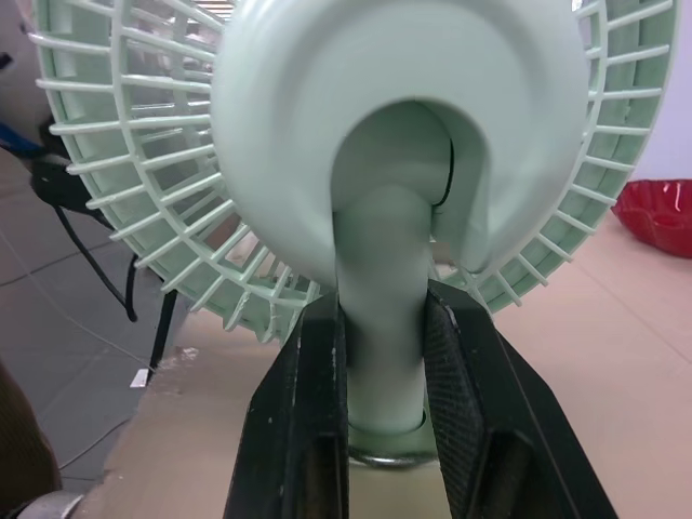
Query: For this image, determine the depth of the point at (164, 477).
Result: 22 cm
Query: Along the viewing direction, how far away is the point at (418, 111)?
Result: 7 cm
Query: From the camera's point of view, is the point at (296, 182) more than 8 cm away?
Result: no
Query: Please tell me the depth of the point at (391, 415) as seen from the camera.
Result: 10 cm
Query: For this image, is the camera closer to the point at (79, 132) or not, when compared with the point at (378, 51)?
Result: no
